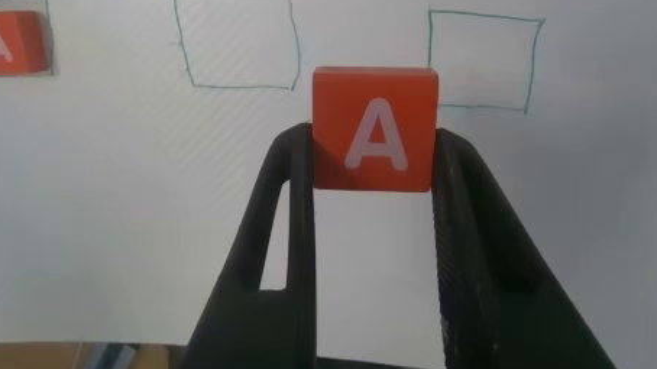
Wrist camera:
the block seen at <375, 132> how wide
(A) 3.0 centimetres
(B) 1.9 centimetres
(A)
